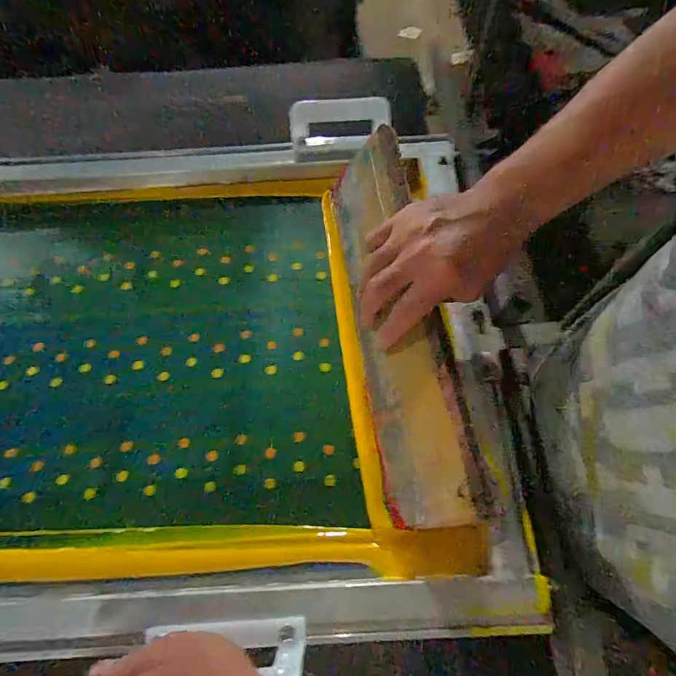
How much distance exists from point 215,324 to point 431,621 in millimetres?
344

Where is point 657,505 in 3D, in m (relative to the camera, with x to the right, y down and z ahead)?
(0.189, 0.099, 0.244)

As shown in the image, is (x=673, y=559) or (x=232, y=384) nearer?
(x=673, y=559)

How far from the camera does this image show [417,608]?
1.086ft

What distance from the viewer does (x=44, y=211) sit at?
51.7 centimetres

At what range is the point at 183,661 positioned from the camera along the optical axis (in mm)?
297

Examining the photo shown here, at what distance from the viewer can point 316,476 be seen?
1.289ft

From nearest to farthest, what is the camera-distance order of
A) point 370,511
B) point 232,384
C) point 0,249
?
point 370,511
point 232,384
point 0,249

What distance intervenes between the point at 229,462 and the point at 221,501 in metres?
0.035

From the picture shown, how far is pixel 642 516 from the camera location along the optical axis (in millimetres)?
254

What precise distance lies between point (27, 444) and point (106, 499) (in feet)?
0.348

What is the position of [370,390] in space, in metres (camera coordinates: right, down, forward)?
(0.031, 0.051, 0.402)

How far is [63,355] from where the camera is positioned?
0.451 m

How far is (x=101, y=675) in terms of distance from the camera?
28.6 cm

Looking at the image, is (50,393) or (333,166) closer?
(50,393)

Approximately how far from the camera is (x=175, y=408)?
42.2 centimetres

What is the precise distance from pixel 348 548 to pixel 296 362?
7.20 inches

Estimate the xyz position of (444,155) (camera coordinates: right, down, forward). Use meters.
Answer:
(0.133, -0.227, 0.515)

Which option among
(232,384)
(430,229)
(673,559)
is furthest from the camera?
(232,384)

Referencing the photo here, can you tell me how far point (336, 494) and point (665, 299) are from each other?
294 millimetres

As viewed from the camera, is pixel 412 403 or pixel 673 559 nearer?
pixel 673 559

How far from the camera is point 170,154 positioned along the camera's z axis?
532mm

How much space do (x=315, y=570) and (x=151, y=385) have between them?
0.794 ft
